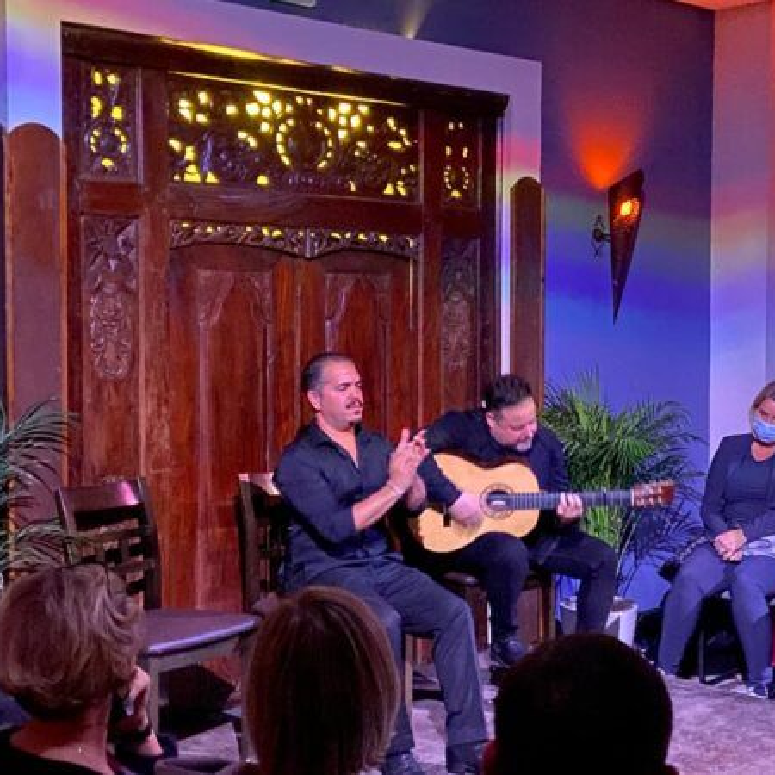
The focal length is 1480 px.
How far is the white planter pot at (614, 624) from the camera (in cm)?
616.2
